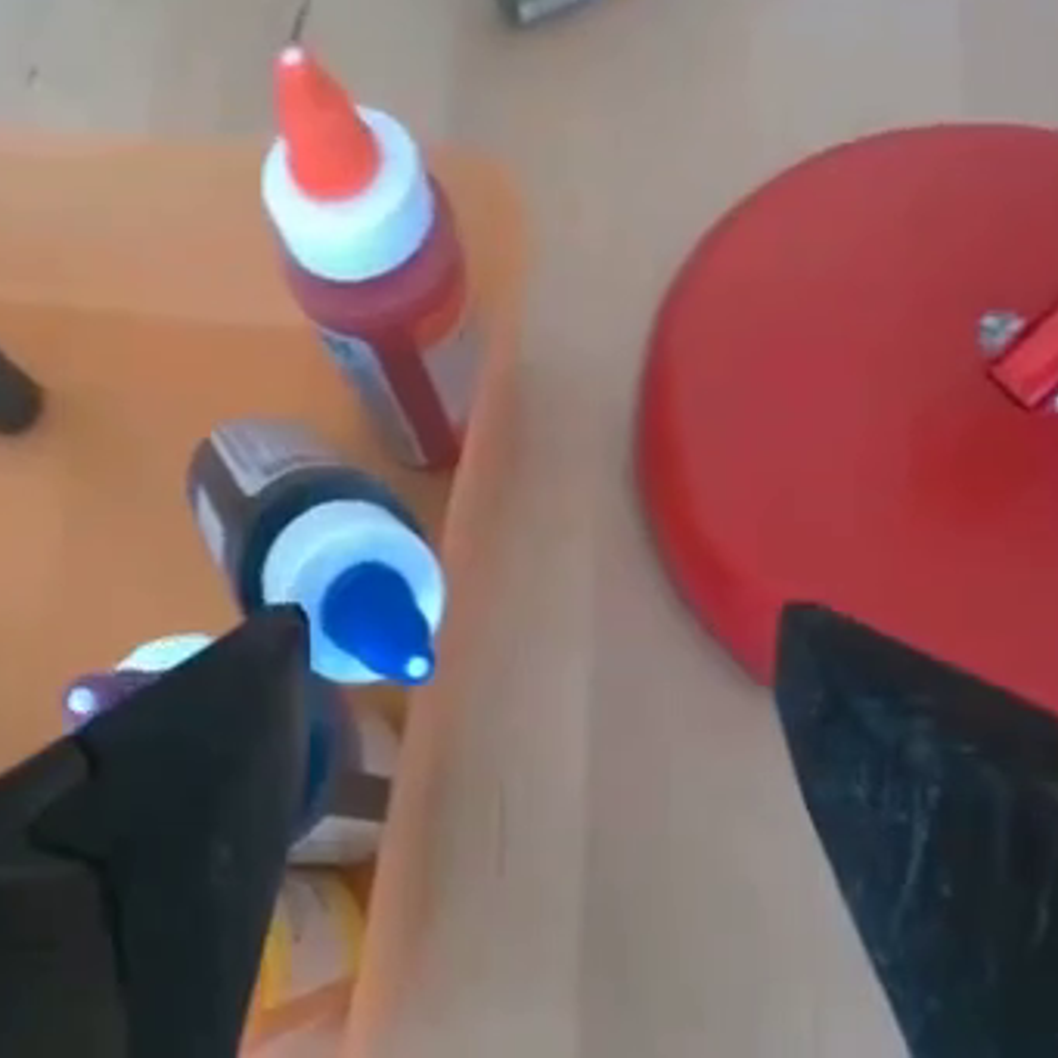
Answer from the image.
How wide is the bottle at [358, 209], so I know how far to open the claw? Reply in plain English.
Looks like 1.3 inches.
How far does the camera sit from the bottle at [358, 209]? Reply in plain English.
It's about 6.6 inches away.
